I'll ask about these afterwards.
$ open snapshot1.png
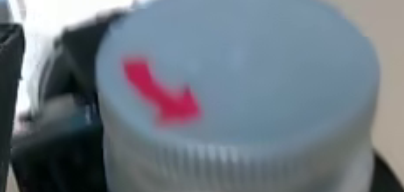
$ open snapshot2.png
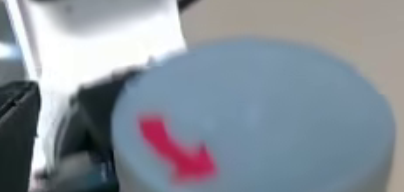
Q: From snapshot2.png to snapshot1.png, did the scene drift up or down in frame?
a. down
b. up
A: b
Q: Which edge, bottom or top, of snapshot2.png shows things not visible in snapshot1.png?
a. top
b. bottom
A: a
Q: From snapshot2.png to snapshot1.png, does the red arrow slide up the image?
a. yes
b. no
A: a
